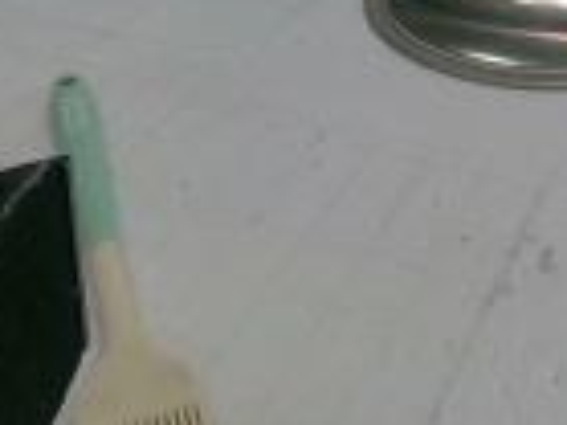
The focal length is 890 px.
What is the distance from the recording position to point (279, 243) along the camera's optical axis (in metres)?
0.266

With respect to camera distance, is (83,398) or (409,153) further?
(409,153)

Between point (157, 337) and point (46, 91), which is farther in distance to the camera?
point (46, 91)

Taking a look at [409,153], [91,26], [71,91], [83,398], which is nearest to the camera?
[83,398]

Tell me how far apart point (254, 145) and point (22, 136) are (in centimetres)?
8.7

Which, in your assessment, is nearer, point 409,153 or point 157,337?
point 157,337

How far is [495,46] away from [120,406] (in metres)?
0.195

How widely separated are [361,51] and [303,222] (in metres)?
0.103

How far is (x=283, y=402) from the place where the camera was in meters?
0.221

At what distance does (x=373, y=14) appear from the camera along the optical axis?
0.364 m

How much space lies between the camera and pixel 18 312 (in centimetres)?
8.4

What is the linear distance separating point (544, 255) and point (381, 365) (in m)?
0.062

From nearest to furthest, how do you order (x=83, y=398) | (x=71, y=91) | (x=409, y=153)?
(x=83, y=398) < (x=409, y=153) < (x=71, y=91)

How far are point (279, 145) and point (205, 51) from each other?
0.075m

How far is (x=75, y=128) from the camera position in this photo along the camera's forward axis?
31.4 cm

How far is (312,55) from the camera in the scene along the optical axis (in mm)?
349

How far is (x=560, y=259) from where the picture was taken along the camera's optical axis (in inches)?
9.80

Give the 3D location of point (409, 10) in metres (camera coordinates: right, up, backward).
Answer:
(0.052, 0.082, -0.356)

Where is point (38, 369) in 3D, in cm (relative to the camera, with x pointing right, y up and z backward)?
(-2.4, -1.5, -8.7)

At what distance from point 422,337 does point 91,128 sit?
0.147 m

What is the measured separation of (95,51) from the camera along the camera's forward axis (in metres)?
0.366

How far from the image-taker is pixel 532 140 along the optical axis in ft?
0.958

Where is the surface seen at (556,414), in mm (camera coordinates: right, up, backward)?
(65, -48, -210)
